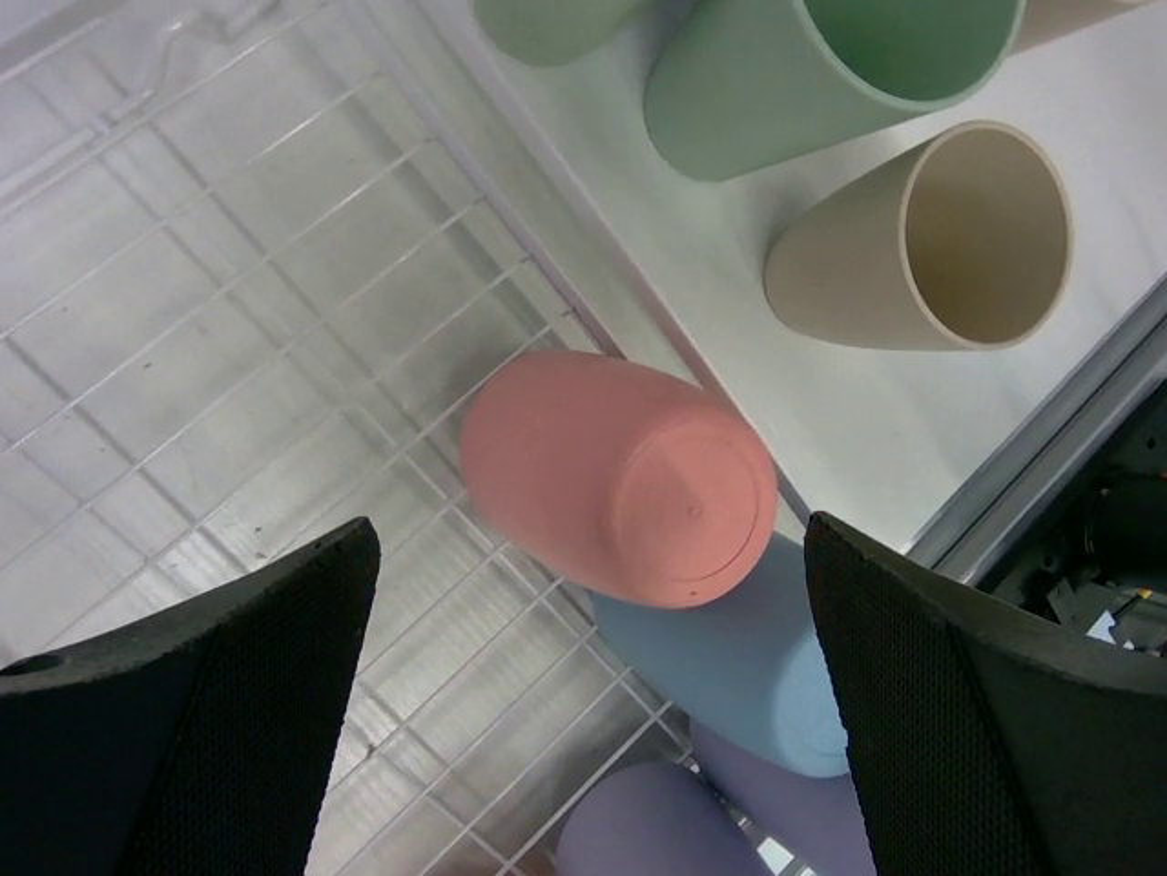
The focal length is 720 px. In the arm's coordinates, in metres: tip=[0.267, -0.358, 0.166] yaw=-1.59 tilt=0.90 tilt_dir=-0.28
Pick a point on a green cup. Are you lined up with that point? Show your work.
Green cup: at (759, 83)
Going straight down, the gripper lands at: (531, 506)
Error right in the picture ≈ 0.075 m
Error up in the picture ≈ 0.129 m
Picture right, in the arm's axes = (cos(yaw), sin(yaw)) = (cos(-1.59), sin(-1.59)) = (-0.019, -1.000)
Picture up, in the arm's axes = (-sin(yaw), cos(yaw)) = (1.000, -0.019)
Move = error right × picture right + error up × picture up = 0.075 × (-0.019, -1.000) + 0.129 × (1.000, -0.019) = (0.128, -0.077) m
Goal = tip + move = (0.267, -0.358) + (0.128, -0.077) = (0.395, -0.435) m
Distance to move = √(0.128² + (-0.077)²) = 0.149 m
Lined up (within 0.02 m)? 0.149 ≥ 0.02, so no
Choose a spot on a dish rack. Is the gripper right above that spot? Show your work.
Dish rack: at (268, 274)
Going straight down, the gripper lands at: (531, 506)
Error right in the picture ≈ -0.079 m
Error up in the picture ≈ 0.080 m
Picture right, in the arm's axes = (cos(yaw), sin(yaw)) = (cos(-1.59), sin(-1.59)) = (-0.019, -1.000)
Picture up, in the arm's axes = (-sin(yaw), cos(yaw)) = (1.000, -0.019)
Move = error right × picture right + error up × picture up = -0.079 × (-0.019, -1.000) + 0.080 × (1.000, -0.019) = (0.082, 0.077) m
Goal = tip + move = (0.267, -0.358) + (0.082, 0.077) = (0.349, -0.281) m
Distance to move = √(0.082² + 0.077²) = 0.112 m
Lined up (within 0.02 m)? 0.112 ≥ 0.02, so no
